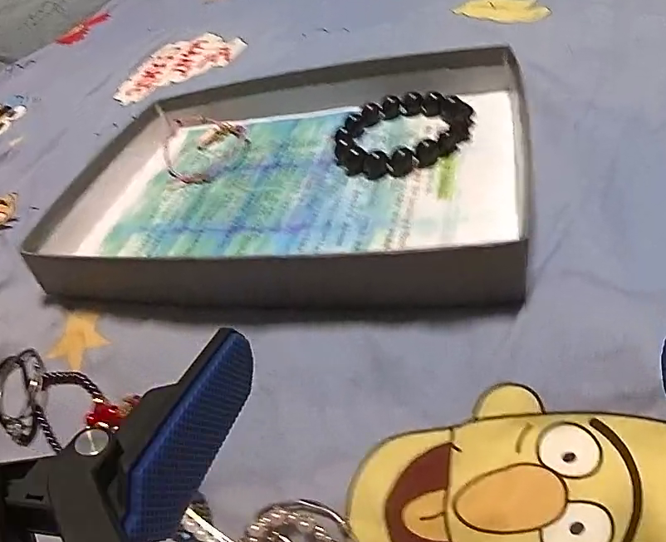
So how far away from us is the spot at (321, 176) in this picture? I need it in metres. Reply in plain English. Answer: The spot at (321, 176) has a depth from the camera of 0.305 metres.
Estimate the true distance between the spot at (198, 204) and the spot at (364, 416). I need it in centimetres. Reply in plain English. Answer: The vector from the spot at (198, 204) to the spot at (364, 416) has a length of 18.9 centimetres.
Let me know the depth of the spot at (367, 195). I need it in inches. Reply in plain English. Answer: Measured from the camera, the spot at (367, 195) is 10.9 inches away.
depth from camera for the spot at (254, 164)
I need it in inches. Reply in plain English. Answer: From where the picture was taken, the spot at (254, 164) is about 13.3 inches away.
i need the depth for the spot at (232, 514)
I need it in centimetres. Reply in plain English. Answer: Looking through the camera, the spot at (232, 514) is about 18.8 centimetres away.
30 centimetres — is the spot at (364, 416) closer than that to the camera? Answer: Yep
